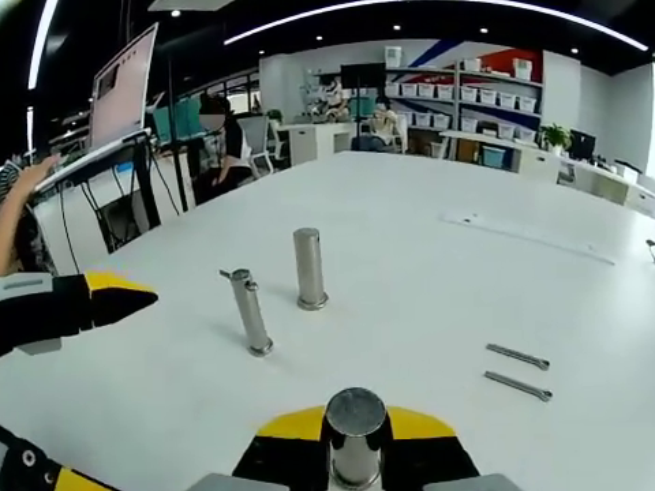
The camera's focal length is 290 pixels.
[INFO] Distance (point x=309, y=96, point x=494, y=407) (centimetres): 629.6
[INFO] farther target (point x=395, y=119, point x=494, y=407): point x=395, y=119
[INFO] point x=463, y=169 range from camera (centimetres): 78.9
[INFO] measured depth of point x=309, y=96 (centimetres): 550.2
